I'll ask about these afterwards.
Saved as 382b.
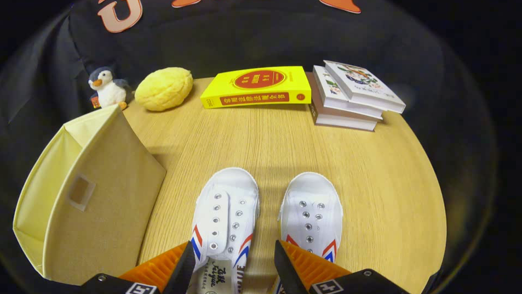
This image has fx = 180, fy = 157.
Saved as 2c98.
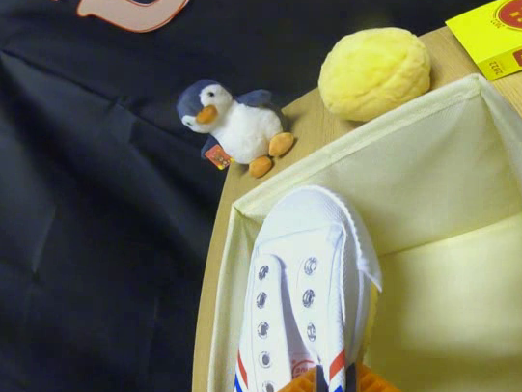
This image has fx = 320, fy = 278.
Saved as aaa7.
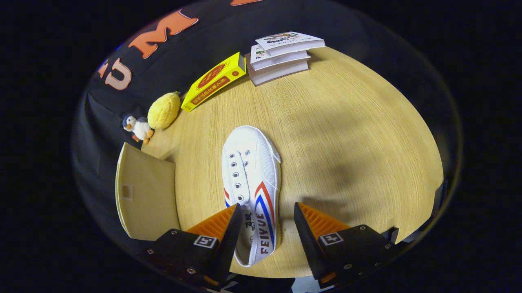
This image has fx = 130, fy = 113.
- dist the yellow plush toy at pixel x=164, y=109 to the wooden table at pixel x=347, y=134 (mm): 574
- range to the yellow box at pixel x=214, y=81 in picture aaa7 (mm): 322
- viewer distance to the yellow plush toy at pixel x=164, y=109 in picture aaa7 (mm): 380
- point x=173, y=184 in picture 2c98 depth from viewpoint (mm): 989
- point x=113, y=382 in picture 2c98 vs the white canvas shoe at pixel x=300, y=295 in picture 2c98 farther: point x=113, y=382 in picture 2c98
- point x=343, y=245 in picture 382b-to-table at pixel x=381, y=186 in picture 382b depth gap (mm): 74
